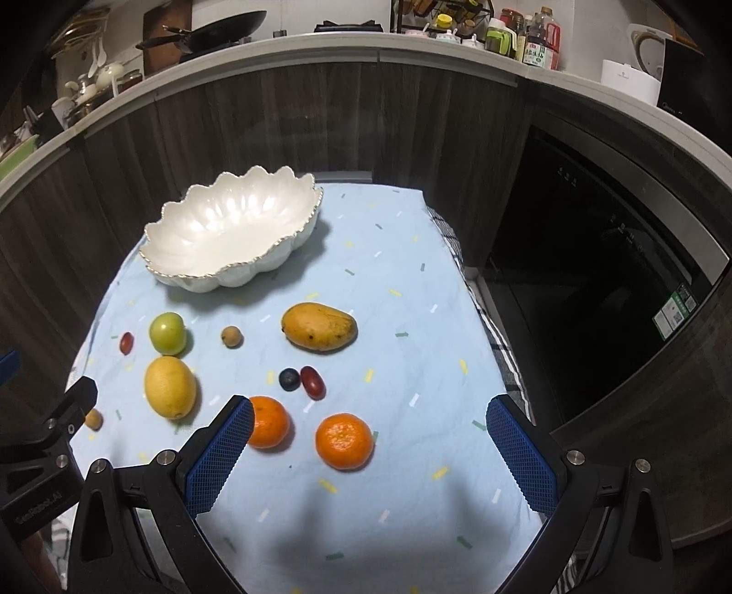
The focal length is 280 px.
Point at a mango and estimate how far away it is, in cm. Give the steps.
Location: (319, 327)
Opposite edges: (282, 316), (353, 340)
Size in pixels = √((353 − 282)² + (340 − 316)²) = 75 px
Real size ≈ 7.5 cm
Distance from the camera = focal length × real size / size in pixels = 280 × 7.5 / 75 = 28.0 cm
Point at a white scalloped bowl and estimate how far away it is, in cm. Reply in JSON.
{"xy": [230, 235], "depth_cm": 40.6}
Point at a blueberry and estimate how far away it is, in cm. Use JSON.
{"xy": [289, 379], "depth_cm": 25.0}
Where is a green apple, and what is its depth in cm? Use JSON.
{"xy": [167, 333], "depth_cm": 24.3}
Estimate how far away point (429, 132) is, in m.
0.595
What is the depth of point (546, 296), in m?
0.596
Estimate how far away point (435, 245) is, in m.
0.385
